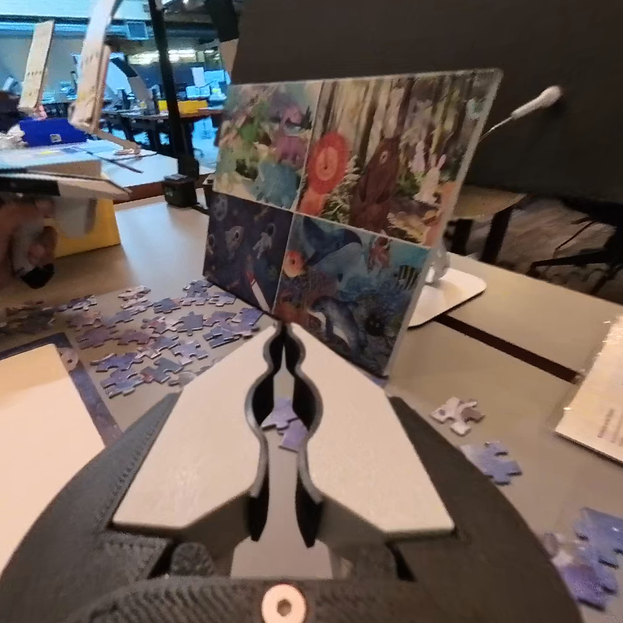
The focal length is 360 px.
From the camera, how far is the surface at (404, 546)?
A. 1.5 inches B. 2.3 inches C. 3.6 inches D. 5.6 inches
B
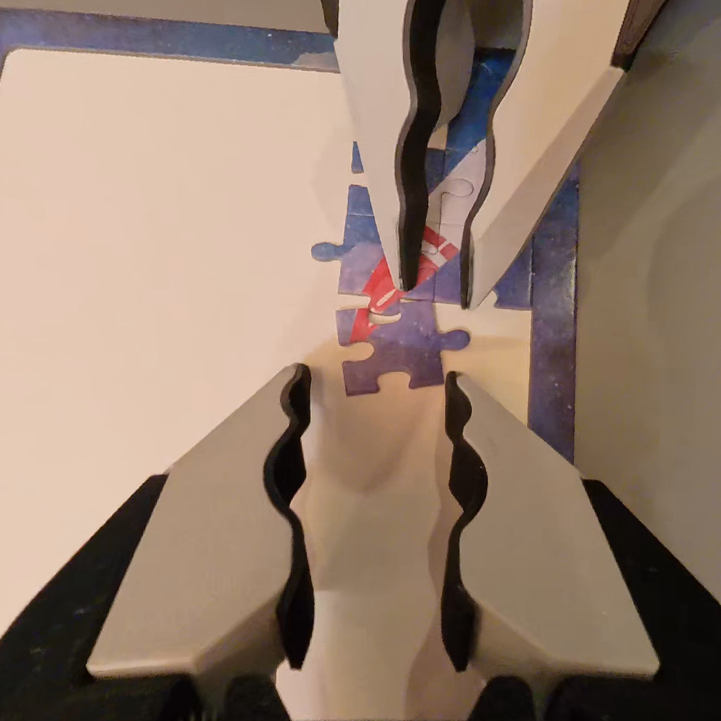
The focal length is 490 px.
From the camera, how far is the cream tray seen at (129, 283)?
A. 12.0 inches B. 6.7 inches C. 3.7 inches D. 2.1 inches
B
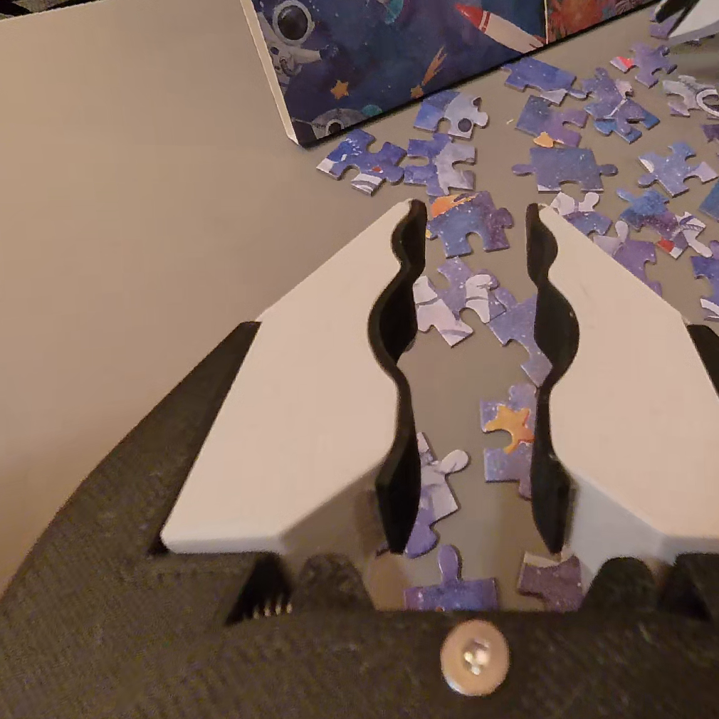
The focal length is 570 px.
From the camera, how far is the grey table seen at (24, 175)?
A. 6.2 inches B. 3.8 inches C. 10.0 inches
C
